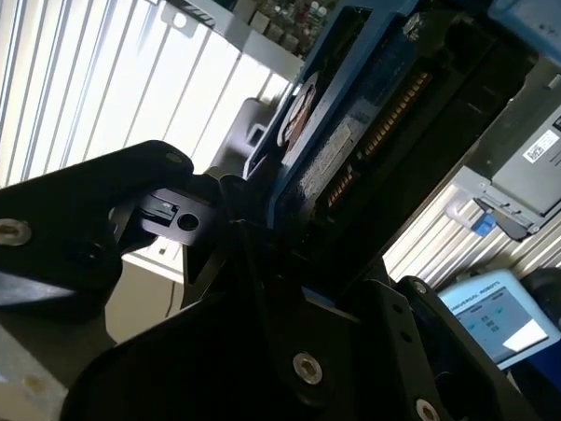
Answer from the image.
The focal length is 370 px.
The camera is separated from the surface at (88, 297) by 62 millimeters.
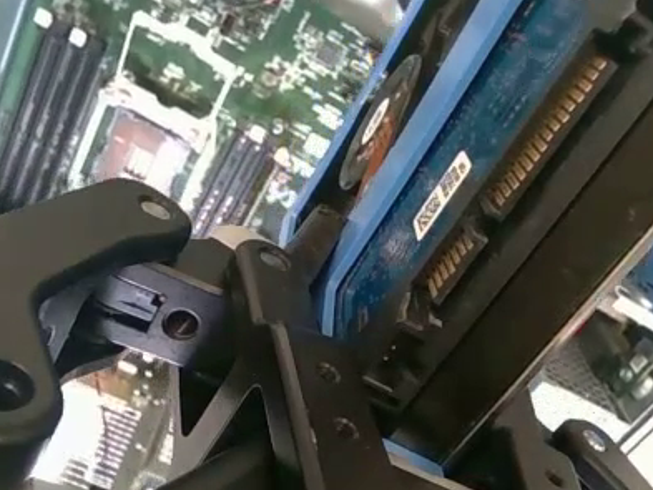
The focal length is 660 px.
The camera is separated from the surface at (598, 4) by 84 millimeters.
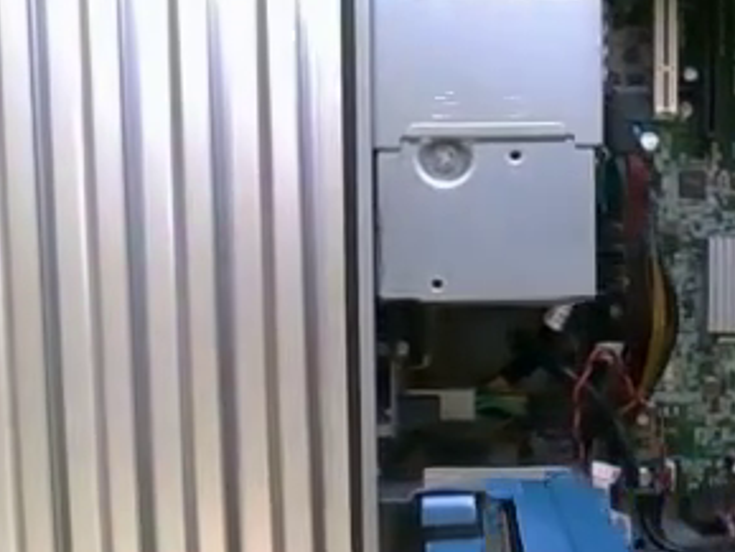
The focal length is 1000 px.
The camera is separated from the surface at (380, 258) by 294 millimeters.
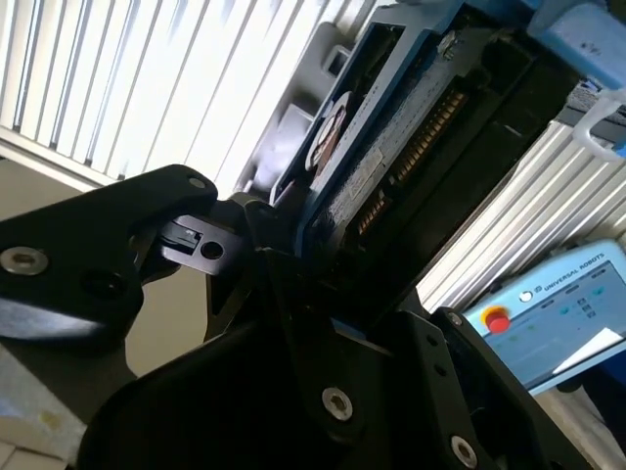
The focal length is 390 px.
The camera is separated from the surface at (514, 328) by 543 millimeters.
